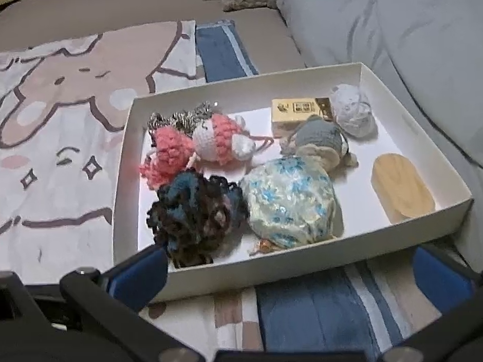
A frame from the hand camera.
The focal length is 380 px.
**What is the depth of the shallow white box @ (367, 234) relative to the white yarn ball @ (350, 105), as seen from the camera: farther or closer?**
Closer

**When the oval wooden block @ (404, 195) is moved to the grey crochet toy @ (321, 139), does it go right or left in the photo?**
Left

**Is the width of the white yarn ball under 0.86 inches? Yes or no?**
No

